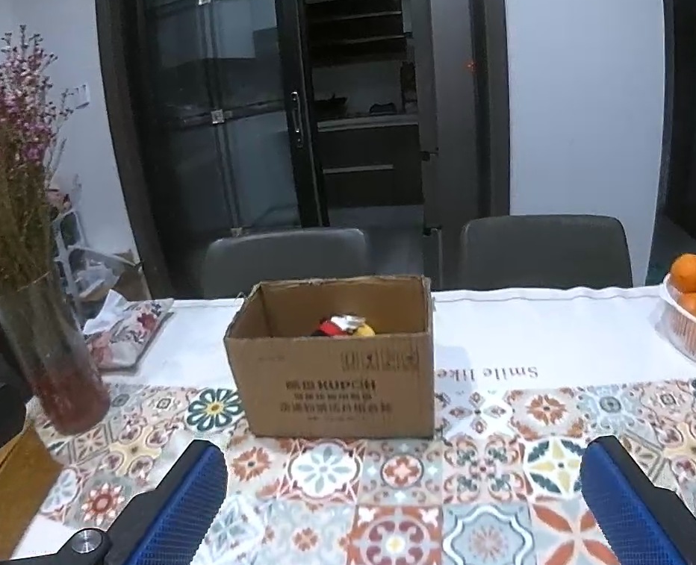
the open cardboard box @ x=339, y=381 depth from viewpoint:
50.0 cm.
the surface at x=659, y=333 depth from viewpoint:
64.3 cm.
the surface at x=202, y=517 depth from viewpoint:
9.8 cm.
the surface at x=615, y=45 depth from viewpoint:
123.9 cm.
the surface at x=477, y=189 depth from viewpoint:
180.4 cm.
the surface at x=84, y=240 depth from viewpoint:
192.6 cm.
